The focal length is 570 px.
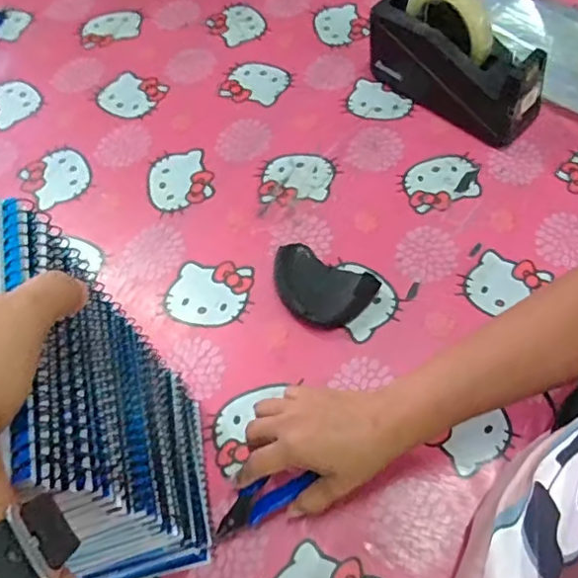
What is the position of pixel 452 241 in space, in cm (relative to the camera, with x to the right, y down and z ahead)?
(17.0, -4.9, 56.9)

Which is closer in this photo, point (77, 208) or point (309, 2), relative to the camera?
point (77, 208)

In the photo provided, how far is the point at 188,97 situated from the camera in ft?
2.380

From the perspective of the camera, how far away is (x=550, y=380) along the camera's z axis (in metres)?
0.374

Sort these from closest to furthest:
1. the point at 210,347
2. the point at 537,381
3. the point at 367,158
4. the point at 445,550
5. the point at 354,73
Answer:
the point at 537,381, the point at 445,550, the point at 210,347, the point at 367,158, the point at 354,73

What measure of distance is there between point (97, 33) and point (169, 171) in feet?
0.970

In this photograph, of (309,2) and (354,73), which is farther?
(309,2)

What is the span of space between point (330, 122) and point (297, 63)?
0.370 ft

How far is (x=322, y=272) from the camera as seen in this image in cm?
55.4

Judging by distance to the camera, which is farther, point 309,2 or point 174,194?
point 309,2

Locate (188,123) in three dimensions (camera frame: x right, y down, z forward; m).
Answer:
(-0.116, -0.198, 0.698)

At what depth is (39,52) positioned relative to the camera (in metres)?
0.798

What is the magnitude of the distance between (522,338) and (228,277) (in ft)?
0.997

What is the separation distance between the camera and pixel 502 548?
31.2 cm

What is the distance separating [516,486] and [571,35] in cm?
59.1

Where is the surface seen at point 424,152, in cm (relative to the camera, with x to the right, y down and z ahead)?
(15.5, -15.5, 62.7)

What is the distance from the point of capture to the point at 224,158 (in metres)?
0.670

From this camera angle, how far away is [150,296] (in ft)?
1.905

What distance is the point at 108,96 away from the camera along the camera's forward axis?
74.3 cm

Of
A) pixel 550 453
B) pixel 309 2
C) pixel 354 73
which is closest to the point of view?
pixel 550 453

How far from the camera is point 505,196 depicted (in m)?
0.587

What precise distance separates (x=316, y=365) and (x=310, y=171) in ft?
0.750

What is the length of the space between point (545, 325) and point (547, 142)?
1.059 feet
